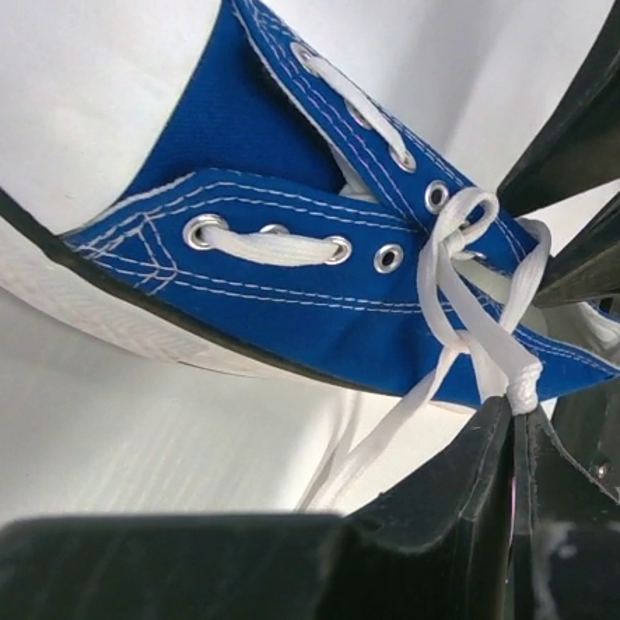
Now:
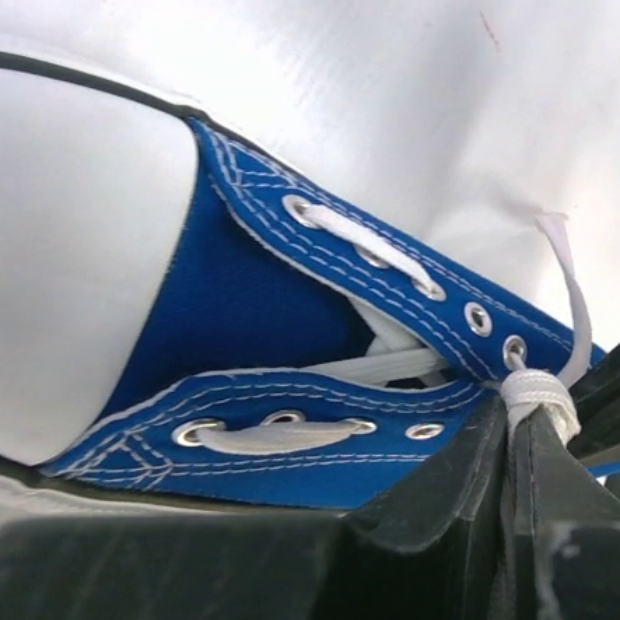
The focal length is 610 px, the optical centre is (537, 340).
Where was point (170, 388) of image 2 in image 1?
[187, 175]
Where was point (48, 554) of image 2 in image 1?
on the gripper
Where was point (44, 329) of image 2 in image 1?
[88, 94]
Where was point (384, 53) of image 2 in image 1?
out of view
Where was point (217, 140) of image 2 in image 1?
out of view
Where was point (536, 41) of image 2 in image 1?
out of view
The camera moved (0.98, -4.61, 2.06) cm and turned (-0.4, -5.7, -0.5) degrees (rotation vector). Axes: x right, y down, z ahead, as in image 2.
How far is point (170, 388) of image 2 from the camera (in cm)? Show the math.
Same point in image 1: (187, 175)
Lens distortion: small
Without the rotation = (187, 175) rotated by (0.4, 5.7, 0.5) degrees = (264, 176)
Disparity in y = 176 − 388 = -212 px
Pixels from centre = 176 − 340 = -164 px
Depth = (focal length × move down − pixels from centre × move ahead) / disparity = (610 × (-4.61) − (-164) × 2.06) / (-212) = (-2812.1 − (-337.84)) / (-212) = -2474.26 / (-212) = 11.7 cm
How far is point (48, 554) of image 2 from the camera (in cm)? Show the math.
Same point in image 1: it moves with the camera, so can't triangulate
Depth by eye ≈ 3.3 cm
